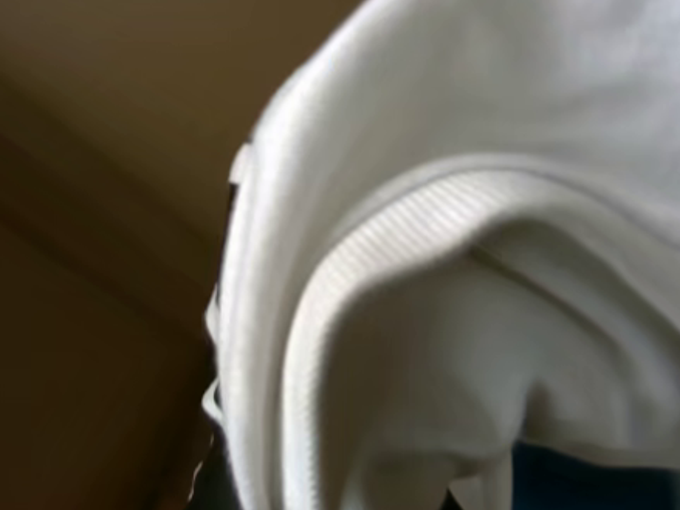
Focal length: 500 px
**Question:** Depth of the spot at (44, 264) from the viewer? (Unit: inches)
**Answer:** 19.5 in

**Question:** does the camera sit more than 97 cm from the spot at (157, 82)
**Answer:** No

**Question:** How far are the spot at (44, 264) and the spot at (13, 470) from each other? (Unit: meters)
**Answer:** 0.195 m

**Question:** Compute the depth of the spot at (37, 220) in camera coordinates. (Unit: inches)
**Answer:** 19.5 in

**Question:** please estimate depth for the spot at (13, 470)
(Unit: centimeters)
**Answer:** 45.6 cm

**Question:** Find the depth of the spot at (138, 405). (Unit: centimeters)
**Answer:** 54.8 cm

